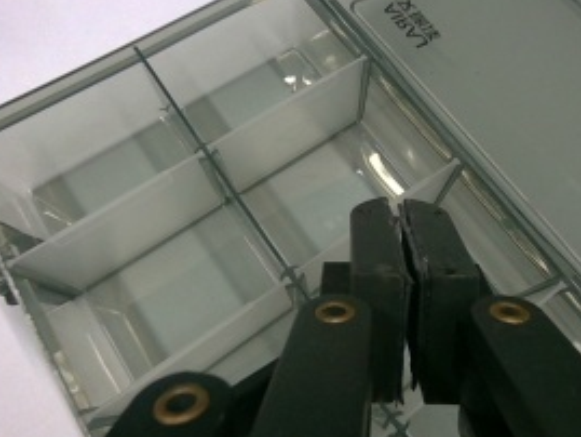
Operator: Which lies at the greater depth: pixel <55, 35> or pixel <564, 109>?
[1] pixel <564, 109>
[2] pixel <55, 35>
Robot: [2]
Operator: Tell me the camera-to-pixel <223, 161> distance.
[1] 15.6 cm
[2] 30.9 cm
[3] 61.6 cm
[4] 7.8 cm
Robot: [1]
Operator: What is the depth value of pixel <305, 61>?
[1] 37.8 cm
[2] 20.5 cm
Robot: [2]
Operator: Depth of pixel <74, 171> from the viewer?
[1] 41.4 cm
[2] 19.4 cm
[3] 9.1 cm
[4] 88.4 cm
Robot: [2]
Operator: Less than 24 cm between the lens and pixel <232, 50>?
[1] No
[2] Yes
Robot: [2]
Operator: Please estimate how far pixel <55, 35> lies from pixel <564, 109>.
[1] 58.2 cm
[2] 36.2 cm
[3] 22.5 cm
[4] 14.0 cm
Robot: [3]
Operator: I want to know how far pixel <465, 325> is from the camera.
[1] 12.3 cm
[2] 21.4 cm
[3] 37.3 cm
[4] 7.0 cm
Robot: [4]
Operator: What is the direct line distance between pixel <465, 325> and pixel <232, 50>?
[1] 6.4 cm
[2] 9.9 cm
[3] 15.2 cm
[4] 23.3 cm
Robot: [3]
